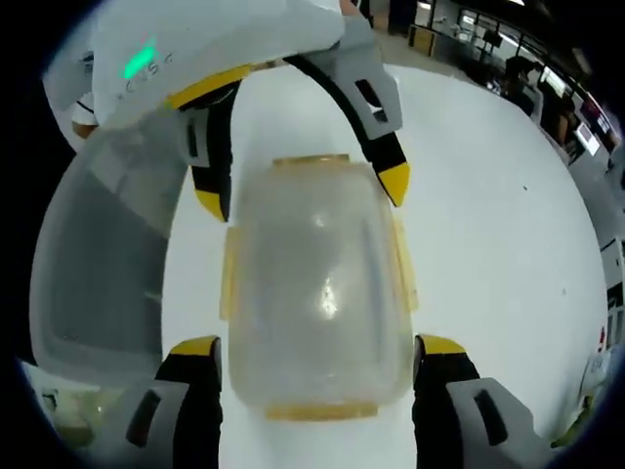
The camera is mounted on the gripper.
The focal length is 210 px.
Please report the distance between the lens and pixel x=414, y=76.
Options: 39 centimetres | 62 centimetres | 99 centimetres
=> 39 centimetres
Pixel x=208, y=297 closer than pixel x=364, y=72?
Options: No | Yes
=> No
Camera-to-pixel x=207, y=297 range?
Options: 9 centimetres | 19 centimetres
=> 19 centimetres
Pixel x=407, y=238 — depth?
Options: 9 centimetres | 4 centimetres | 20 centimetres
=> 20 centimetres
